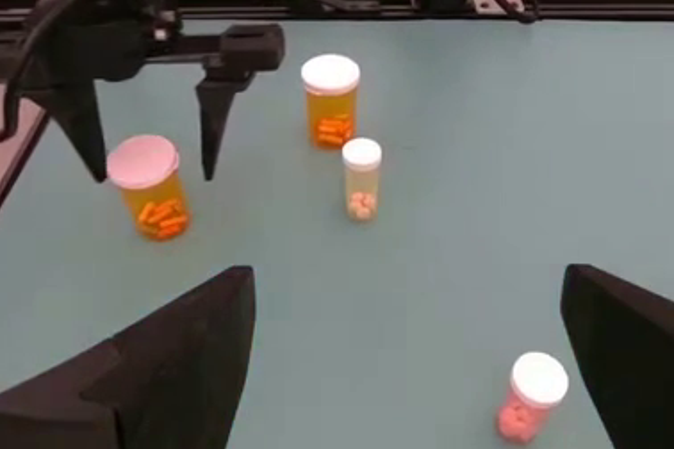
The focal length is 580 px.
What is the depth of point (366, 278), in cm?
39.0
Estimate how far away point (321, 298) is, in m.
0.381
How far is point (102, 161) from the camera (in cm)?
37.9
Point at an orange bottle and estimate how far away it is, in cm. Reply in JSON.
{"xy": [150, 186], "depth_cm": 37.3}
